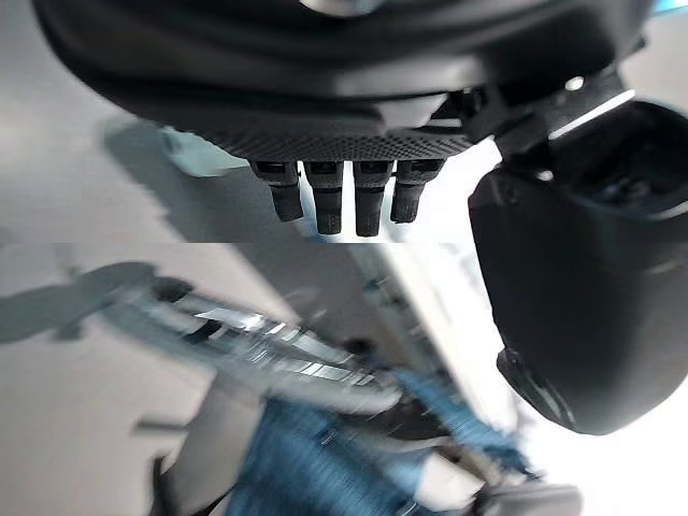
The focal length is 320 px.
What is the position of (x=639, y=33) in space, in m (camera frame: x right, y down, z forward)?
(0.040, -0.034, 0.046)

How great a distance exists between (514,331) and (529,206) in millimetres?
36

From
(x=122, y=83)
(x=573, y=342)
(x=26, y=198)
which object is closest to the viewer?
(x=122, y=83)

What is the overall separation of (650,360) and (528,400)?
36mm

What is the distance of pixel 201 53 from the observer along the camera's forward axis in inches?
1.87

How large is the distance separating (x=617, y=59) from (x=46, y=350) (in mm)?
831

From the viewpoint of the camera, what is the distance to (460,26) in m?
0.045

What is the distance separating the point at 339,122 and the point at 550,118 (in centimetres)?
3.7

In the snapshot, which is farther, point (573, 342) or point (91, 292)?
point (91, 292)

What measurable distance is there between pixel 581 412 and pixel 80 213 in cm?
76.6

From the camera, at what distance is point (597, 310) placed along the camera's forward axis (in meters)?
0.062

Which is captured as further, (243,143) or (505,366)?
(505,366)

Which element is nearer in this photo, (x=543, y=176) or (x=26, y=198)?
(x=543, y=176)

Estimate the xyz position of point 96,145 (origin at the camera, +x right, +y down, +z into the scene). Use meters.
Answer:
(-0.476, -0.221, 0.585)

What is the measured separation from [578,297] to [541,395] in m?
0.035

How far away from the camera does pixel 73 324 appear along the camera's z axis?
0.606m

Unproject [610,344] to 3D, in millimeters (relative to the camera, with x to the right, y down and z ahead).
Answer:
(49, 15, 64)

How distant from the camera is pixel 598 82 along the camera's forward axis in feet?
0.172

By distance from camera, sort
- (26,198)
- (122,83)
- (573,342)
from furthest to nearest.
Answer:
(26,198)
(573,342)
(122,83)

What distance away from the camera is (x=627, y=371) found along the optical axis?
6.5 cm

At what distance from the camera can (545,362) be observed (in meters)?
0.078

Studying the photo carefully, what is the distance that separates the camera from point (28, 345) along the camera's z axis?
56.7 centimetres

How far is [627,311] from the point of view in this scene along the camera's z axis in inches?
2.32
